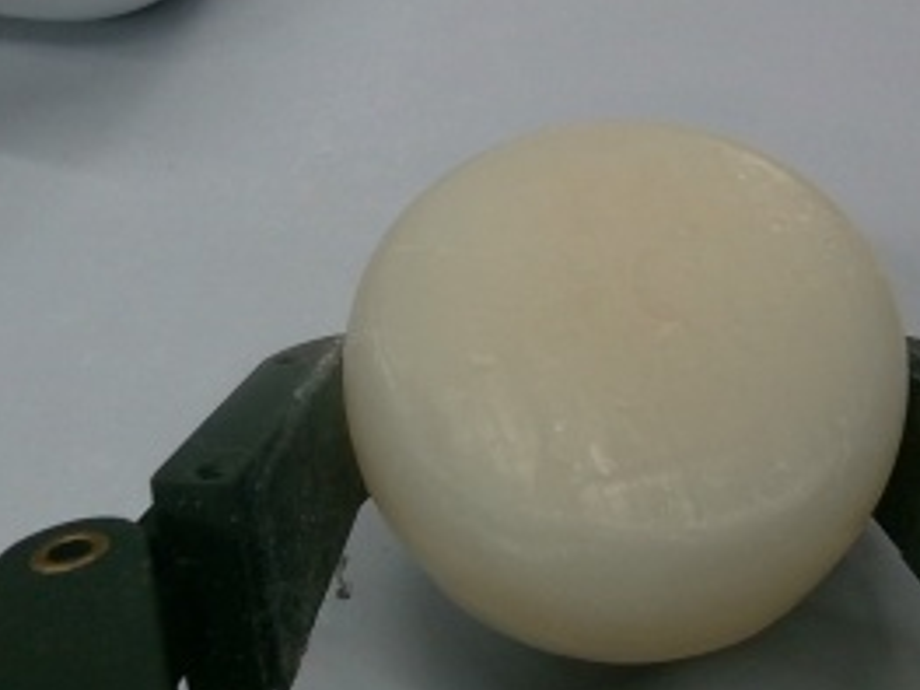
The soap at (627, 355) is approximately 5.6 cm in width.
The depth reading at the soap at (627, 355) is 7.4 cm.
